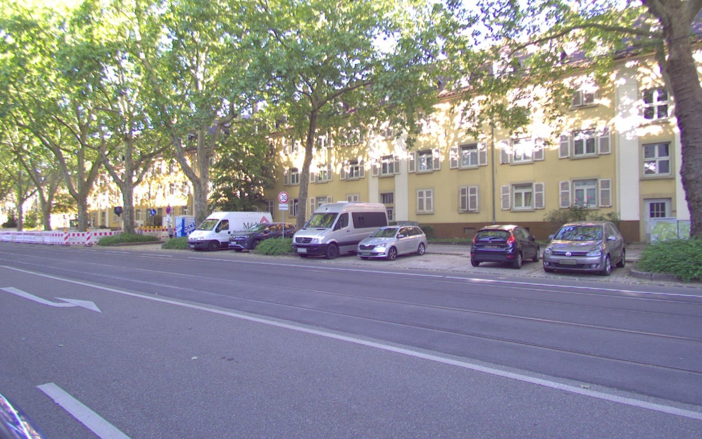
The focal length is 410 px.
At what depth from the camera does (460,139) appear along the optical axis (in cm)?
2868

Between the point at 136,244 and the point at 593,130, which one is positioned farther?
the point at 136,244

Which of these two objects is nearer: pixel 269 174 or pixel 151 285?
pixel 151 285

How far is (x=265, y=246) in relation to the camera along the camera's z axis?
21332mm

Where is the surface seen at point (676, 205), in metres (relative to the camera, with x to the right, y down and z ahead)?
(16.80, -0.73, 21.48)

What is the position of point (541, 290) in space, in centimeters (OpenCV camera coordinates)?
(413, 148, 898)

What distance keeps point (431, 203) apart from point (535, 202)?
23.0ft

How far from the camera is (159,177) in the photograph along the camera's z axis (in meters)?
53.0

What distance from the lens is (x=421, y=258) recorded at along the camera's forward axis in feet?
62.9

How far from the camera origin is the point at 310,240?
18170 millimetres

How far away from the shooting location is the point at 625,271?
43.6ft

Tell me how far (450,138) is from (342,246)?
1440 cm

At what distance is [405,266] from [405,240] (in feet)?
8.48

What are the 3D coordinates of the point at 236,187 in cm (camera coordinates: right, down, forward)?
(-1034, -281, 3654)

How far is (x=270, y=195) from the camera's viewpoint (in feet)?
133

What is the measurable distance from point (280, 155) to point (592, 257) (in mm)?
31924

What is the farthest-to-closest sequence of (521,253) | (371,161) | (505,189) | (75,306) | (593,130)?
(371,161) → (505,189) → (593,130) → (521,253) → (75,306)

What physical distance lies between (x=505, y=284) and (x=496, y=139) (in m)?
19.3

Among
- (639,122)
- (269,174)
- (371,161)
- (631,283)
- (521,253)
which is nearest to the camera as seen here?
(631,283)

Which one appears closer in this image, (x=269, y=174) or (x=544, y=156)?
(x=544, y=156)

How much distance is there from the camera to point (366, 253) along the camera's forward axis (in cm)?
1746

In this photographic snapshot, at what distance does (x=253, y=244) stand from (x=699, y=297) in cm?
1913

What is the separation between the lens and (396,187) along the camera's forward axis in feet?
104
